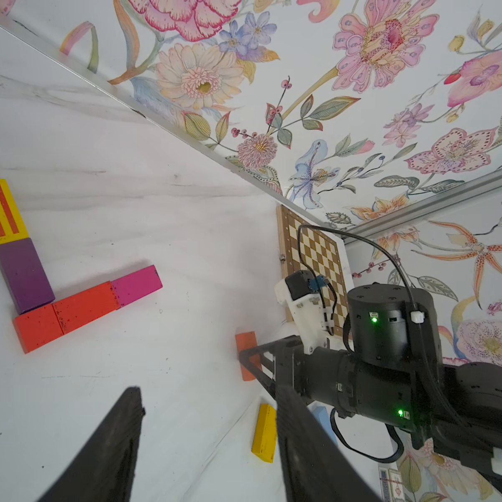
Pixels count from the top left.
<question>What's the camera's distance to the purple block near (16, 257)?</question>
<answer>25.1 cm</answer>
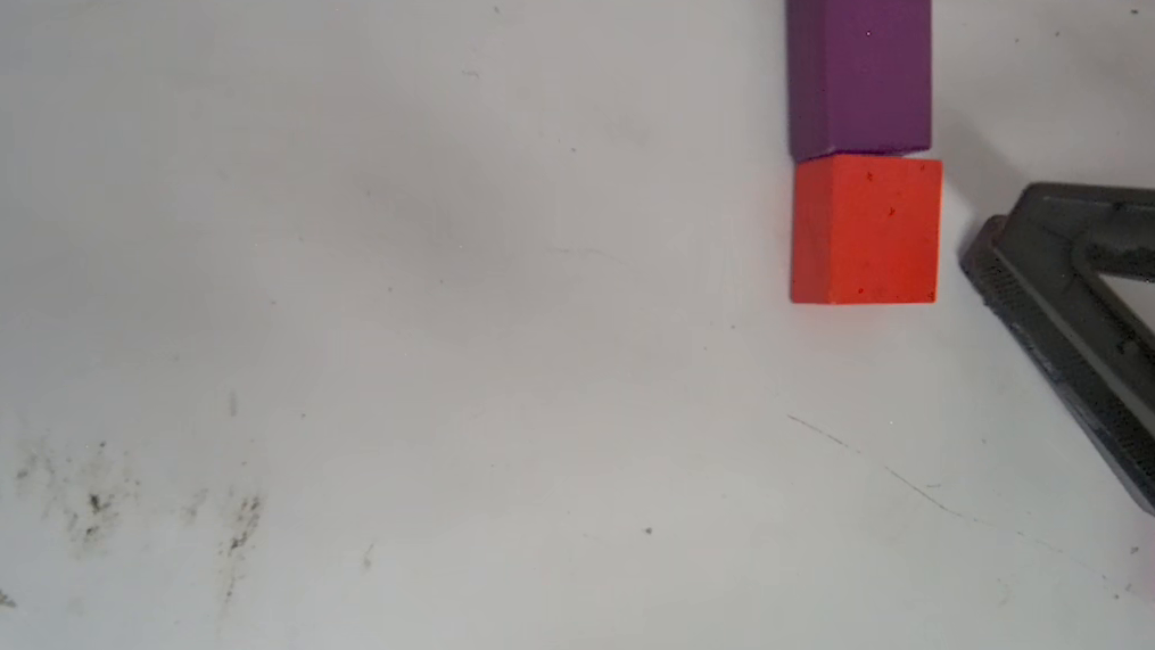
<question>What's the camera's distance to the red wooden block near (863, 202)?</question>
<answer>16.3 cm</answer>
